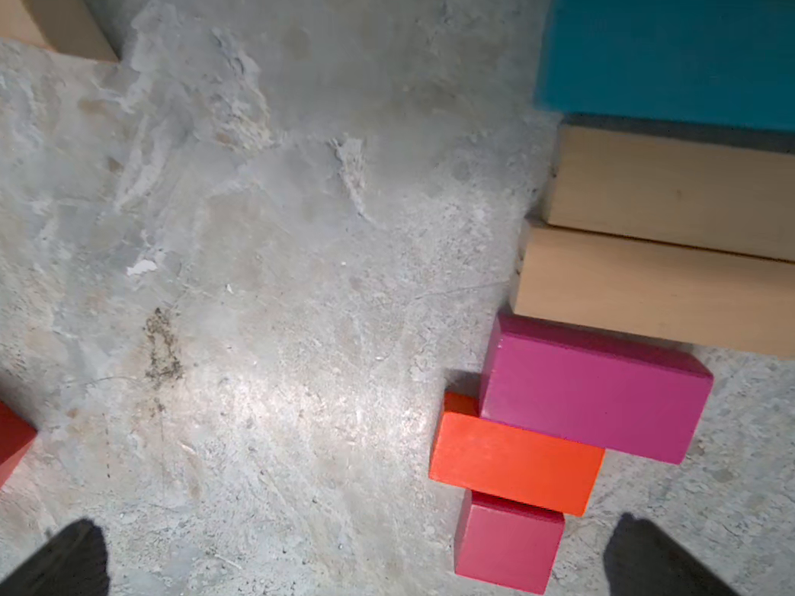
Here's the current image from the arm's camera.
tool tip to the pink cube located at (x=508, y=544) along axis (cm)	5.5
